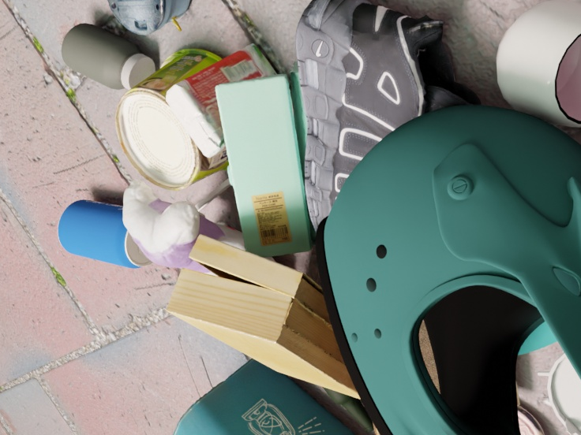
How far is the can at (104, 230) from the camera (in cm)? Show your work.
Edge pixels: (59, 240), (150, 262)
Physical span ~ 12.8 cm
Apparent span = sqrt((150 - 59)**2 + (262 - 240)**2) = 94 px
Focal length ~ 720 px
Depth = focal length * physical span / apparent span = 720 * 12.8 / 94 = 98.0 cm
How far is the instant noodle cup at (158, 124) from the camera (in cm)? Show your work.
Edge pixels: (177, 51), (177, 190)
Physical span ~ 15.1 cm
Apparent span = 190 - 51 = 139 px
Depth = focal length * physical span / apparent span = 720 * 15.1 / 139 = 78.2 cm
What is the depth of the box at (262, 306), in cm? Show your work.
Edge pixels: (168, 302), (359, 398)
Physical span ~ 21.8 cm
Apparent span = sqrt((359 - 168)**2 + (398 - 302)**2) = 214 px
Depth = focal length * physical span / apparent span = 720 * 21.8 / 214 = 73.3 cm
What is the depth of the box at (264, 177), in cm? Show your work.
Edge pixels: (253, 80), (279, 256)
Physical span ~ 17.4 cm
Apparent span = sqrt((279 - 253)**2 + (256 - 80)**2) = 178 px
Depth = focal length * physical span / apparent span = 720 * 17.4 / 178 = 70.4 cm
